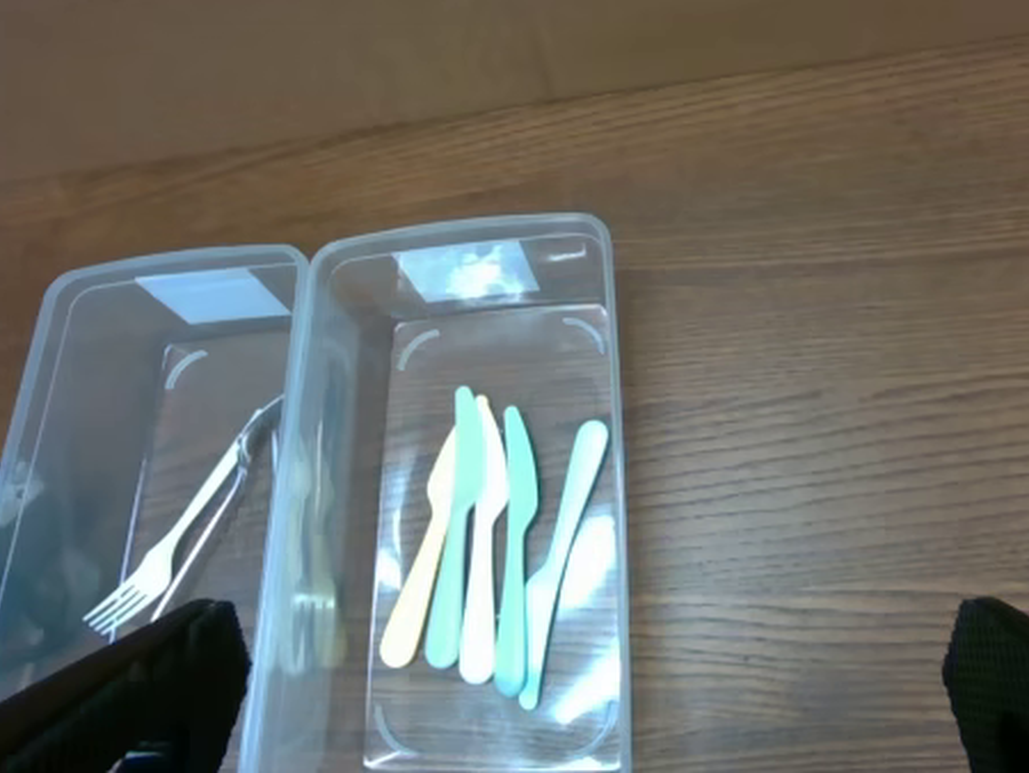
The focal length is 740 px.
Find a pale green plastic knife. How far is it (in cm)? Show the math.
Pixel: (447, 609)
Opposite edges: (441, 668), (474, 398)
Size in the image = sqrt((474 - 441)**2 + (668 - 398)**2) = 272 px
Physical size ~ 16.8 cm
Depth = focal length * physical size / size in the image = 740 * 16.8 / 272 = 45.7 cm
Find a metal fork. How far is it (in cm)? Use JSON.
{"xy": [142, 588], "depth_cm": 49.6}
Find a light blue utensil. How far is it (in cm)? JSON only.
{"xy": [543, 586], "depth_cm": 44.6}
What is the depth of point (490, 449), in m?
0.48
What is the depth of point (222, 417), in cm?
53.7
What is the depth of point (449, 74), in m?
0.56
